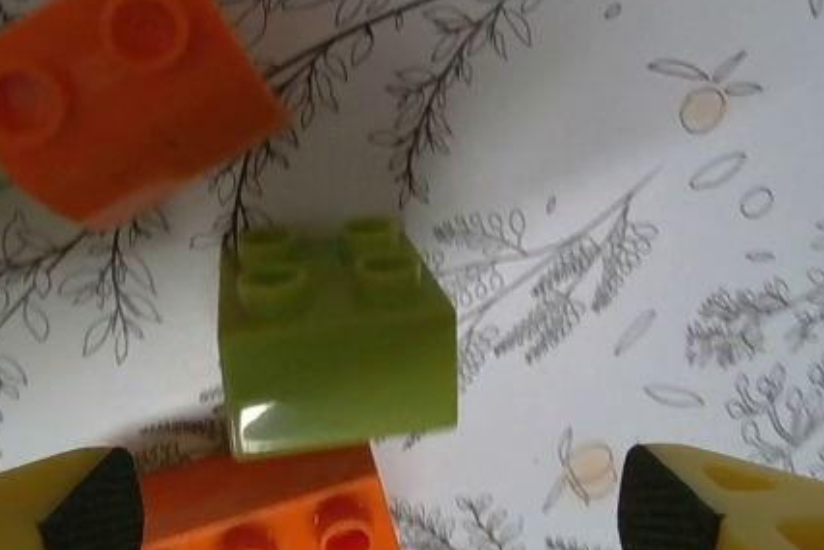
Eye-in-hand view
After a horizontal flip of the picture, would the tilted orange brick @ (x=107, y=99) sit further to the left or right than the lime green brick @ (x=336, y=342)?
Answer:
right
If each object's y is its pixel distance from the top edge of the image, which is farther from zero, the tilted orange brick @ (x=107, y=99) or the lime green brick @ (x=336, y=342)?
Answer:
the lime green brick
Numbering the items starting from the image's left edge, which gets number 1, the tilted orange brick @ (x=107, y=99) or the lime green brick @ (x=336, y=342)?
Answer:
the tilted orange brick
If a loop walks image rows from top to bottom, which of the lime green brick @ (x=336, y=342) or the tilted orange brick @ (x=107, y=99) does it hit last?
Answer:
the lime green brick
